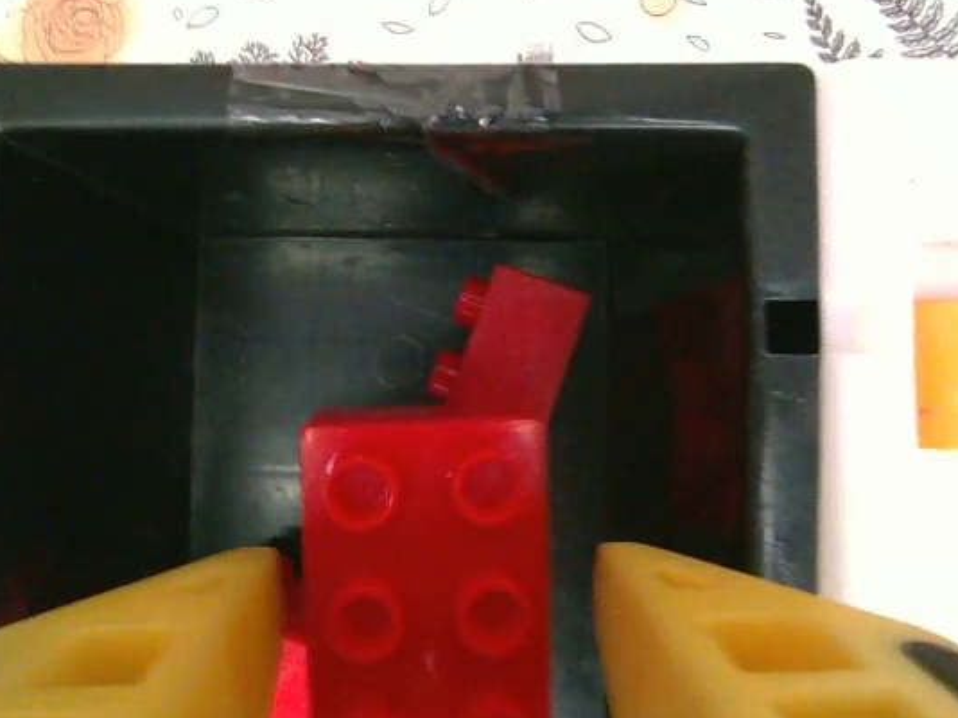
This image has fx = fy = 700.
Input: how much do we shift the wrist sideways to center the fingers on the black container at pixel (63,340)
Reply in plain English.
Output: Probably 60 millimeters left.
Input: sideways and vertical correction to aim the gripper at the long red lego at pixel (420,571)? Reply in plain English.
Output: 2 millimeters left and 4 millimeters up should do it.
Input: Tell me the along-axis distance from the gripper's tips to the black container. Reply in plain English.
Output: Roughly 30 millimeters.
